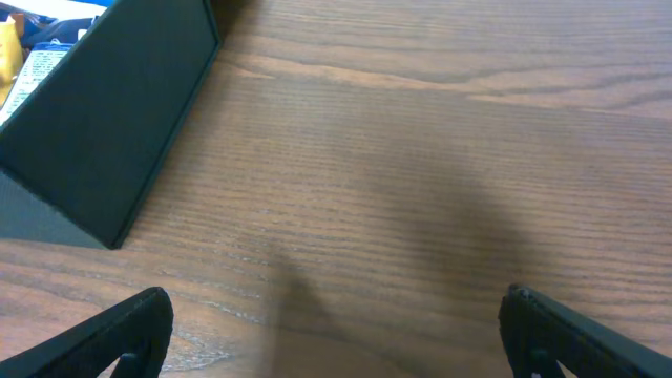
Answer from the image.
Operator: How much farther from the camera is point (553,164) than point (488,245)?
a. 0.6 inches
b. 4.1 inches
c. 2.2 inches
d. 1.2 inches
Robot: d.
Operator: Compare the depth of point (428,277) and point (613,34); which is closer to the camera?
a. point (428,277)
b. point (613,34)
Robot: a.
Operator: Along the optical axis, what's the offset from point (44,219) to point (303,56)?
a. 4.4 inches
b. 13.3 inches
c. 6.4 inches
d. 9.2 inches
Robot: a.
